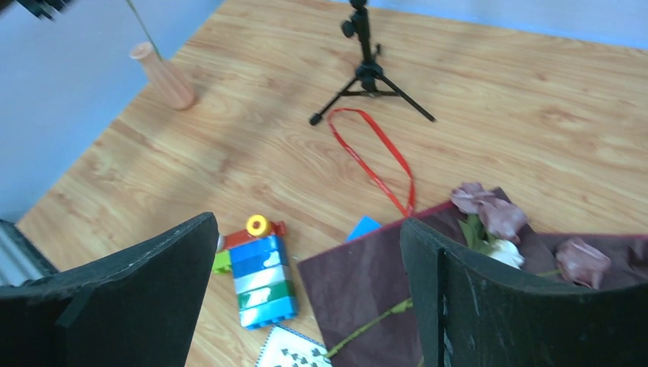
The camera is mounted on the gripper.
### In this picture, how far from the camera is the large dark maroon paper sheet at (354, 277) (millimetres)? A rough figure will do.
approximately 385 mm

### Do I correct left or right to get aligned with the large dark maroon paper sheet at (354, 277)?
right

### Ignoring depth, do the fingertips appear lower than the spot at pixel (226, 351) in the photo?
no

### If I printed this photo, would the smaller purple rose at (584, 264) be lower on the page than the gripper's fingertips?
yes

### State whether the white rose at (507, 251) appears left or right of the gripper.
right

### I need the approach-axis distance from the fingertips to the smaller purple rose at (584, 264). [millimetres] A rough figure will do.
approximately 61 mm

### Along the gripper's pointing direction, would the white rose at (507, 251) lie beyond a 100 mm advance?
no

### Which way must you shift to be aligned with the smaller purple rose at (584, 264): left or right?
right

